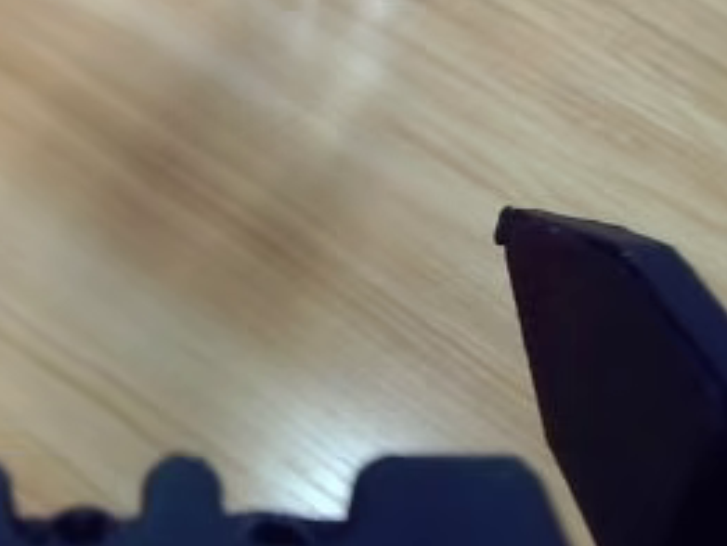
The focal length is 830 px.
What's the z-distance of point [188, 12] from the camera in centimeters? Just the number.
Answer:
32
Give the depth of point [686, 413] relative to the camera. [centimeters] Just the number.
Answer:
9
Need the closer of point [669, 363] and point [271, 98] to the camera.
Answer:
point [669, 363]
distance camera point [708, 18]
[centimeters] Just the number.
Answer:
34
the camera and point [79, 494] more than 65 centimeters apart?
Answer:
No.
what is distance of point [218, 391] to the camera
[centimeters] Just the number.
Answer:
30
